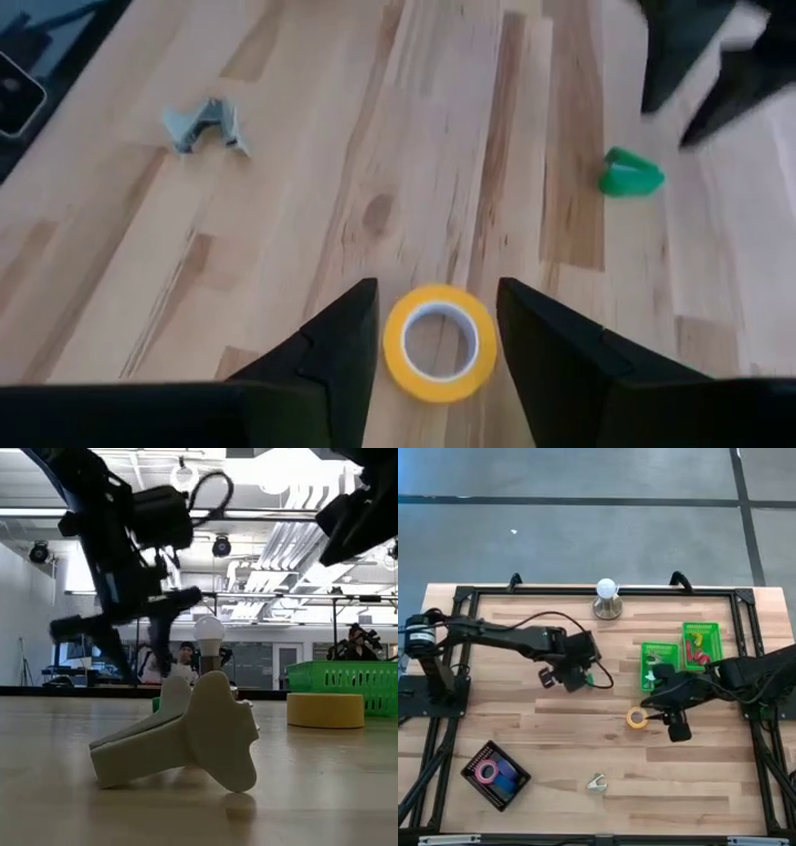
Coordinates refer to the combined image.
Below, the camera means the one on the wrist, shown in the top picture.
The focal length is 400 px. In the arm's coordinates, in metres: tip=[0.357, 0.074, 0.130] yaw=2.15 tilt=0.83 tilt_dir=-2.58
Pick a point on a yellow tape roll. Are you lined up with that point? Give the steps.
Yellow tape roll: at (438, 342)
Spot straight below the gripper: (419, 366)
Offset right in the image ≈ 0.012 m
Offset up in the image ≈ 0.014 m
Image right, in the arm's axes = (cos(yaw), sin(yaw)) = (cos(2.15), sin(2.15)) = (-0.547, 0.837)
Image up, in the arm's axes = (-sin(yaw), cos(yaw)) = (-0.837, -0.547)
Move = offset right * image right + offset up * image up = 0.012 * (-0.547, 0.837) + 0.014 * (-0.837, -0.547) = (-0.018, 0.002) m
New position = tip + move = (0.357, 0.074) + (-0.018, 0.002) = (0.339, 0.076) m
Distance to move = sqrt((-0.018)^2 + 0.002^2) = 0.018 m
Lined up (within 0.02 m)? 0.018 < 0.02, so yes
